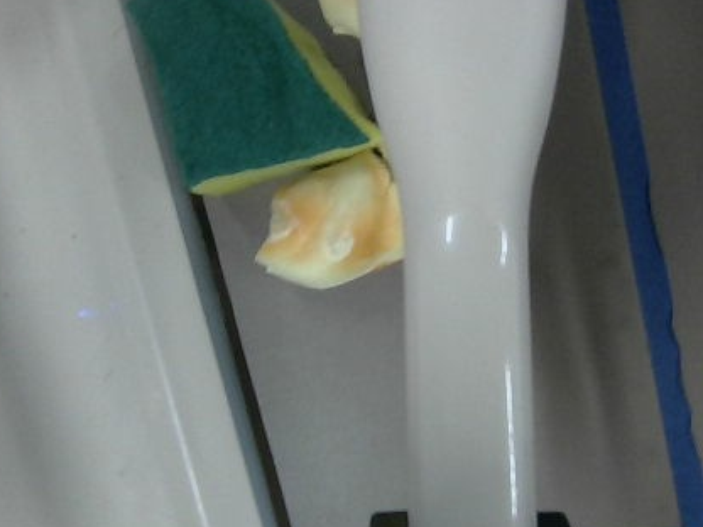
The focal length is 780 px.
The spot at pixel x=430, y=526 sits five inches from the camera.
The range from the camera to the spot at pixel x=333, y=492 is ten inches.
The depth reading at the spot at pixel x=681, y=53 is nine inches.
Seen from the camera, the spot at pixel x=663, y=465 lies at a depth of nine inches.
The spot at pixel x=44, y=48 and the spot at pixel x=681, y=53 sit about eight inches from each other.
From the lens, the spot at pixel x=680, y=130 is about nine inches away.
